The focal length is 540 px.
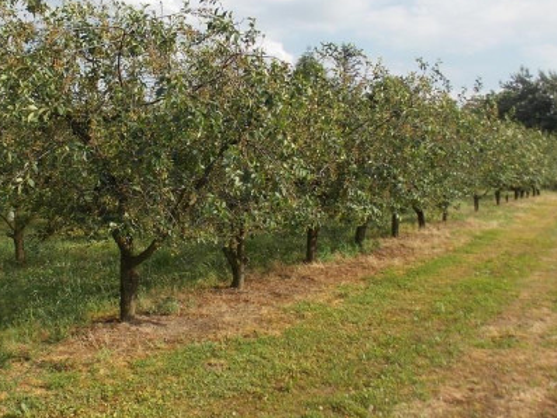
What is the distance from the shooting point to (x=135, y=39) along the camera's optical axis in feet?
28.1

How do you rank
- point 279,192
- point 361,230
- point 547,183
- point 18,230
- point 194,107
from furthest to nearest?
1. point 547,183
2. point 361,230
3. point 18,230
4. point 279,192
5. point 194,107

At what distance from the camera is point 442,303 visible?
39.2 feet

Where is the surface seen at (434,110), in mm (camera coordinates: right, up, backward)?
(5192, 3354, -19888)

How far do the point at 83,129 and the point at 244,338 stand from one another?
178 inches

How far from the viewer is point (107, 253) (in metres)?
17.4

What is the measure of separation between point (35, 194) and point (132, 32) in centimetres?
318

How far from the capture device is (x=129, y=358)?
8261mm

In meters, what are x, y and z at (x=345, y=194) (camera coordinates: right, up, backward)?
(1.75, 0.38, -15.29)

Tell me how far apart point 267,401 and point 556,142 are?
190 feet

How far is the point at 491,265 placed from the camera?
16590 mm

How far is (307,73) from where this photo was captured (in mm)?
12101

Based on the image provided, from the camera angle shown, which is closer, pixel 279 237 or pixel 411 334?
pixel 411 334

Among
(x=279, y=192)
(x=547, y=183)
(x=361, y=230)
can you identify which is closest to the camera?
(x=279, y=192)

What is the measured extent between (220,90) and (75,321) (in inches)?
199

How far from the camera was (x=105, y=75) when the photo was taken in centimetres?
865

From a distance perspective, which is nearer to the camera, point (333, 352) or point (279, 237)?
point (333, 352)

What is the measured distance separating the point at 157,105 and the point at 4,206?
3.00 meters

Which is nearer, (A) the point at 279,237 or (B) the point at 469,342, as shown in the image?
(B) the point at 469,342

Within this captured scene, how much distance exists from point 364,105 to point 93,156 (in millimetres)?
10618

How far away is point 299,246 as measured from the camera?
62.7 ft

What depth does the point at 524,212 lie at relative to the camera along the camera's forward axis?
35890 millimetres

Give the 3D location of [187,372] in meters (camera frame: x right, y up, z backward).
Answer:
(-1.35, -2.41, -7.74)
